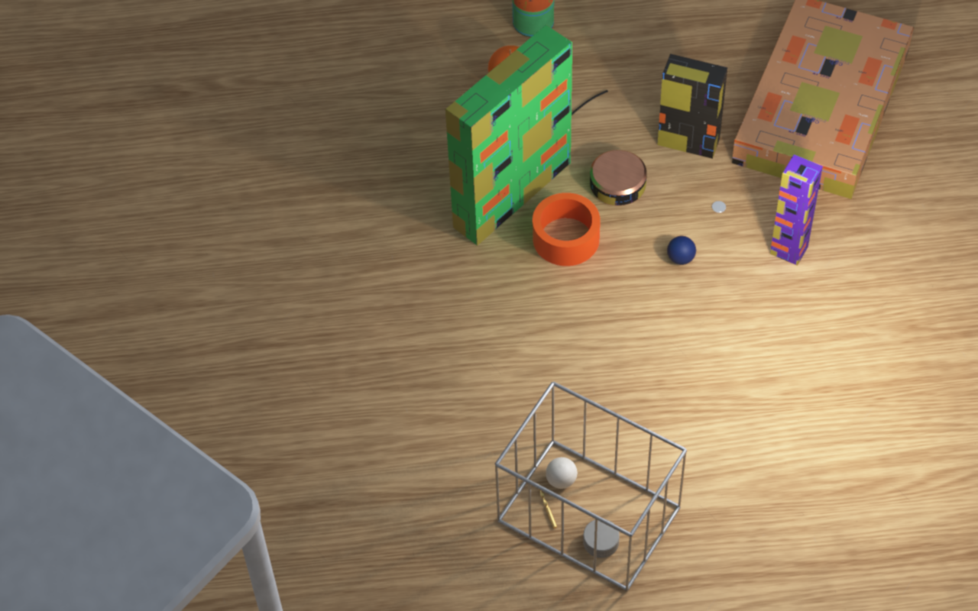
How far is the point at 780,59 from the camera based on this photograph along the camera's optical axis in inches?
123.88

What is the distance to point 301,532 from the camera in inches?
109.49

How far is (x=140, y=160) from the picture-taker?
3.14 meters

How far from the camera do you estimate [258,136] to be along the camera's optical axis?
316.4 cm

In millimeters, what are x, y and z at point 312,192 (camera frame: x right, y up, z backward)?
(-266, 171, -3102)

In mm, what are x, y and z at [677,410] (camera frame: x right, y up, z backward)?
(264, -147, -2873)

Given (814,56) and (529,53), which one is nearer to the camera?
(529,53)

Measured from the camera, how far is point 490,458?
2.84 metres

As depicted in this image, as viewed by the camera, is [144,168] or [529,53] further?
[144,168]

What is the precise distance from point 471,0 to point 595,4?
0.20 metres

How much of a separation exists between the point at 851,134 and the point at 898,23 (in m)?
0.24

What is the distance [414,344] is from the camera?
2.94 metres

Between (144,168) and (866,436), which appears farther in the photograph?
(144,168)

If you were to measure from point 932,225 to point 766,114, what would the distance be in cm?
29.7

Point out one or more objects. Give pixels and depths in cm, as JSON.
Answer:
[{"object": "cylinder", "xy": [603, 539], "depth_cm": 273.9}, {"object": "ball", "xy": [681, 250], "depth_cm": 297.8}]

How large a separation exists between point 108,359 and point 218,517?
0.73 meters

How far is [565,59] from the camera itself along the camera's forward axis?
2902 mm

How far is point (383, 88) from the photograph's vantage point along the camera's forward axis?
3210 millimetres
